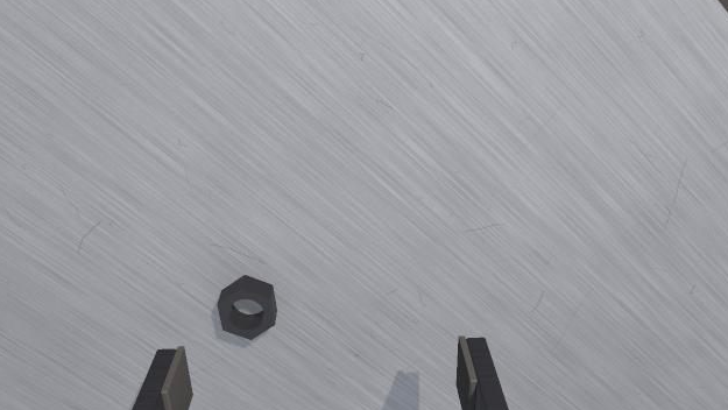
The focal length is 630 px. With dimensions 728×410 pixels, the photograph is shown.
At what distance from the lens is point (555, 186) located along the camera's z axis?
0.186 metres

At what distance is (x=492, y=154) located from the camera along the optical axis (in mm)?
181

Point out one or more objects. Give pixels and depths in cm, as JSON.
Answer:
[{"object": "nut", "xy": [245, 320], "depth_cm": 19.5}]

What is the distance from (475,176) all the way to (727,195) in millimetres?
77

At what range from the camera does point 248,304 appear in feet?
0.648

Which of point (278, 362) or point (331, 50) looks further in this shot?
point (278, 362)

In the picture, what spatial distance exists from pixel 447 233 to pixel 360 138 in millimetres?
40

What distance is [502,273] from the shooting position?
7.76 inches

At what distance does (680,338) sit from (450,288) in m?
0.081

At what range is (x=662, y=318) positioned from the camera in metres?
0.206

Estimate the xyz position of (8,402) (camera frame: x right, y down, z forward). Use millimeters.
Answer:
(-118, 66, 208)

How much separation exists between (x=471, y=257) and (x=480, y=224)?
1.2cm

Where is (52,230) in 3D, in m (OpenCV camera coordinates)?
(-0.092, 0.007, 0.185)

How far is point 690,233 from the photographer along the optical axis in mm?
194

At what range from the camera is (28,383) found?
0.206 metres

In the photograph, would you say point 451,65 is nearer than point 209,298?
Yes

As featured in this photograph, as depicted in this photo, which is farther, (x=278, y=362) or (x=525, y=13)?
(x=278, y=362)

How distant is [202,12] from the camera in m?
0.163
